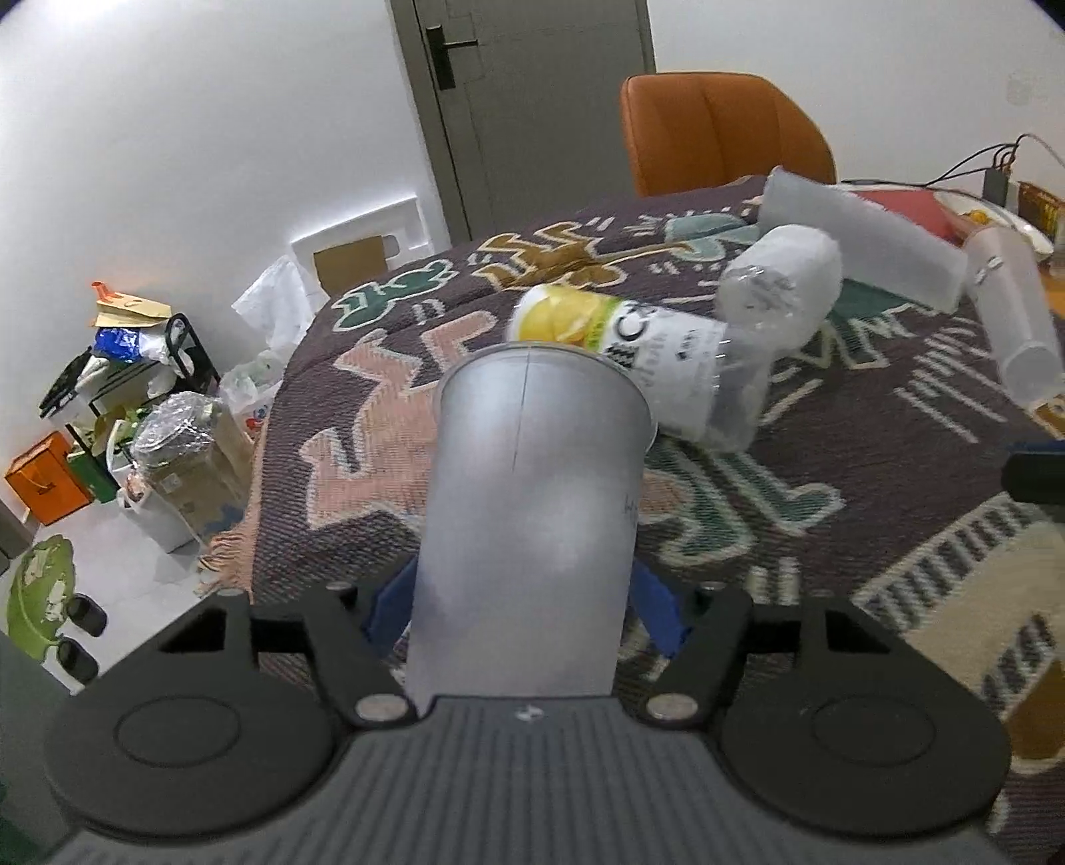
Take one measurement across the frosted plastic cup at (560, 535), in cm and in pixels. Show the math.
Physical size ≈ 5.9 cm
Edges: (425, 521), (634, 544)
Size in pixels = sqrt((634 - 425)^2 + (544 - 521)^2) = 210 px
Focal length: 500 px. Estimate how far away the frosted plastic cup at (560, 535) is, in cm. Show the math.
Distance = focal length * physical size / size in pixels = 500 * 5.9 / 210 = 14.0 cm
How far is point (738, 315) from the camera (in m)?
0.264
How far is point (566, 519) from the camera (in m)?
0.127
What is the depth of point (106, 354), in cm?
116.4
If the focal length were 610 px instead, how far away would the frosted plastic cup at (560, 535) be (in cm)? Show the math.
Distance = focal length * physical size / size in pixels = 610 * 5.9 / 210 = 17.1 cm
